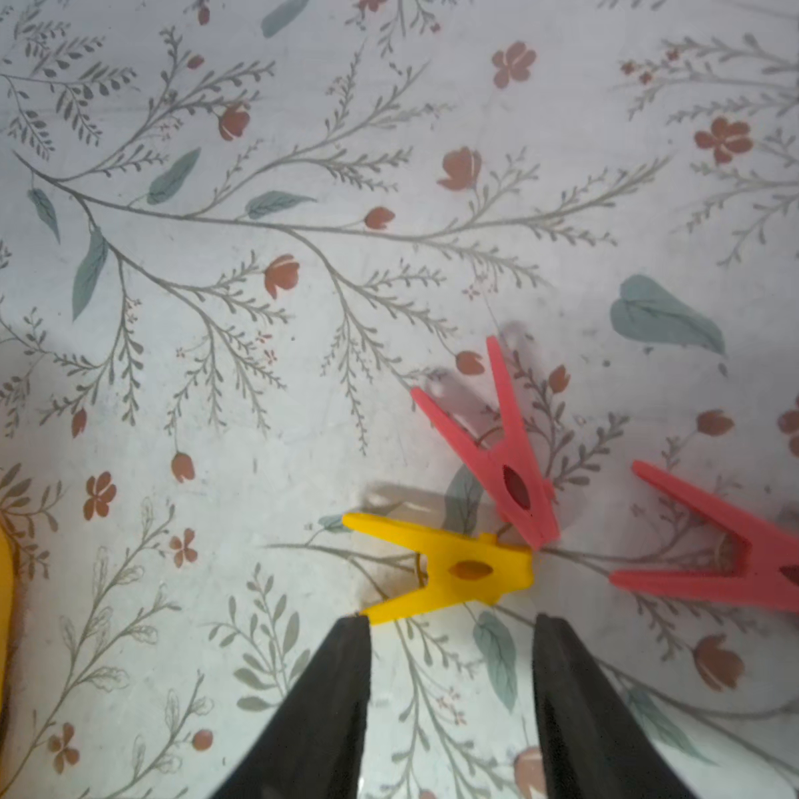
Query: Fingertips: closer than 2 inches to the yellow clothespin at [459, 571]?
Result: yes
